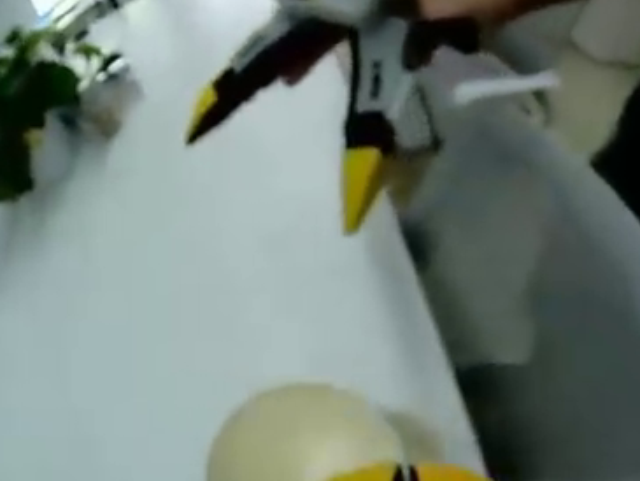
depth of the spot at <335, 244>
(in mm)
374

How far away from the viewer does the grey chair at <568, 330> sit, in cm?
21.1

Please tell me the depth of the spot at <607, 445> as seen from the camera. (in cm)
16.0

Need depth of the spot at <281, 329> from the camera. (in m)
0.340

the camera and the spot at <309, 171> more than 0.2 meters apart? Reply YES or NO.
YES.

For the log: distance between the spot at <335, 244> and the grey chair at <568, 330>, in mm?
232

